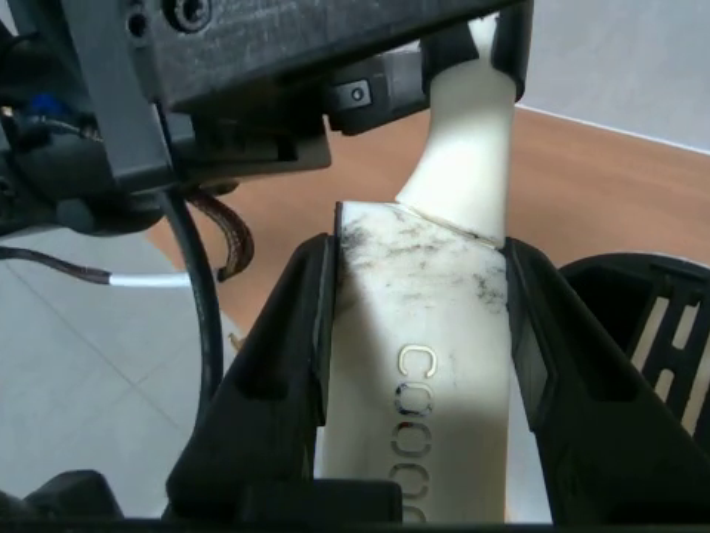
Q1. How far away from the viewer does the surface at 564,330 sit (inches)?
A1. 3.8 inches.

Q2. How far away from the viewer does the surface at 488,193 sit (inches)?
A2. 5.1 inches.

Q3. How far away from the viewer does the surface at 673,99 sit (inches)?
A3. 25.8 inches.

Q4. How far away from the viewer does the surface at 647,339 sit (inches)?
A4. 10.2 inches.

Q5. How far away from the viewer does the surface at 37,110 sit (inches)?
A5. 6.1 inches.

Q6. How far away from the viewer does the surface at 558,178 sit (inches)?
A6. 27.2 inches.

